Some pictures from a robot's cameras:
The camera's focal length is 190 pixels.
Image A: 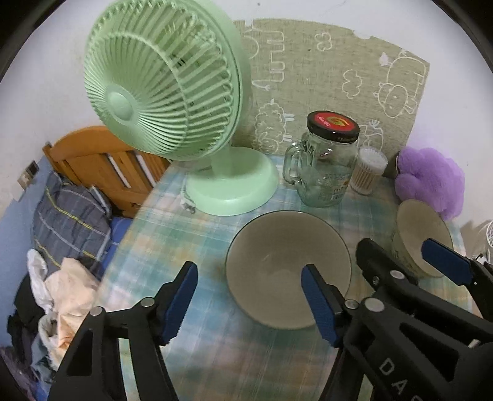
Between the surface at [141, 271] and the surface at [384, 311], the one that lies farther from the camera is the surface at [141, 271].
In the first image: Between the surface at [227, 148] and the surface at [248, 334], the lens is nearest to the surface at [248, 334].
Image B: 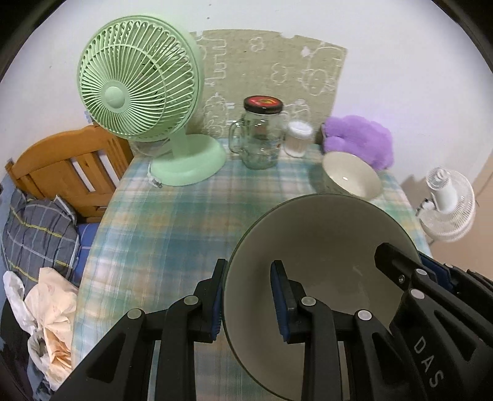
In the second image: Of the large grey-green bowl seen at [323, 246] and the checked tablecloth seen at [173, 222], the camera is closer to the large grey-green bowl.
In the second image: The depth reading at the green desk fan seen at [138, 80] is 5.9 inches.
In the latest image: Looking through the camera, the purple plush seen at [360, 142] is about 14.5 inches away.
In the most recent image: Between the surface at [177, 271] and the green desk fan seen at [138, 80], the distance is 10.2 inches.
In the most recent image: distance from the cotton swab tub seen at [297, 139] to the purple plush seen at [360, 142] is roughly 6.3 inches
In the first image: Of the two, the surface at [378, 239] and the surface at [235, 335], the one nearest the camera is the surface at [235, 335].
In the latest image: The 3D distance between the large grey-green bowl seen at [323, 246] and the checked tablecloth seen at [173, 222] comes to 9.8 inches.
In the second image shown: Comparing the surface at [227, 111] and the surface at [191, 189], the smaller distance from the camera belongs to the surface at [191, 189].
